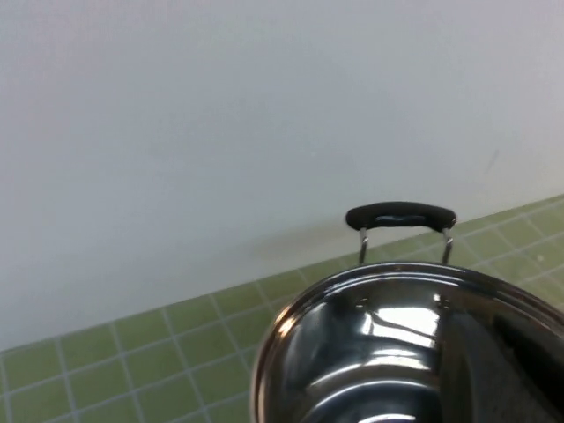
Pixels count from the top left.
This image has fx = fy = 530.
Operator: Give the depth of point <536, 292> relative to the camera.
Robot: About 59 centimeters
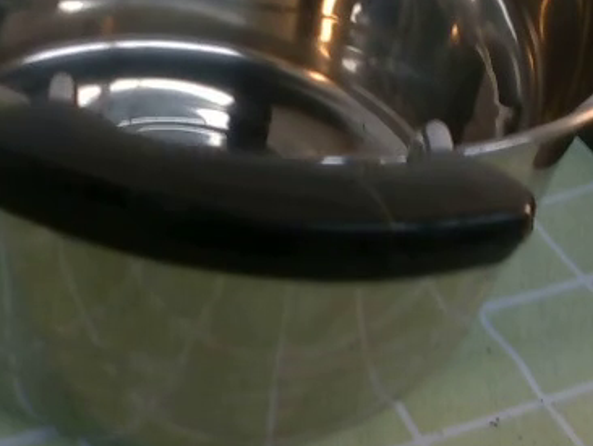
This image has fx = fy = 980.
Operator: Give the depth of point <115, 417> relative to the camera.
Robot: About 26 centimeters
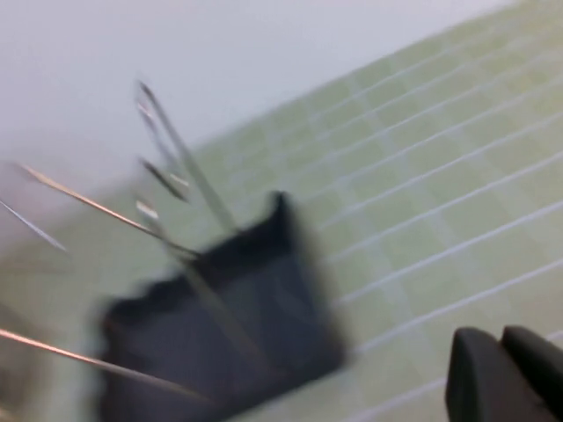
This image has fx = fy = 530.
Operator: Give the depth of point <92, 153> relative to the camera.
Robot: About 62 centimeters
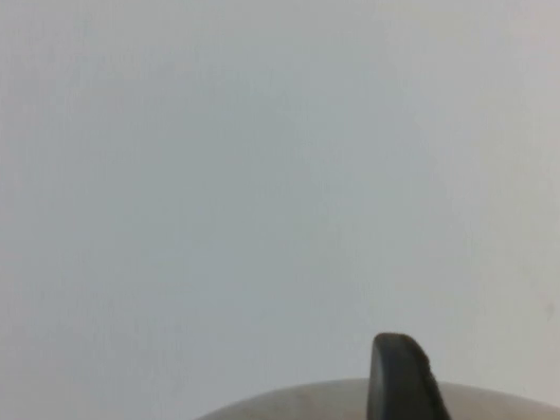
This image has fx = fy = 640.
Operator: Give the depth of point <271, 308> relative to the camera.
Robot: About 39 centimeters
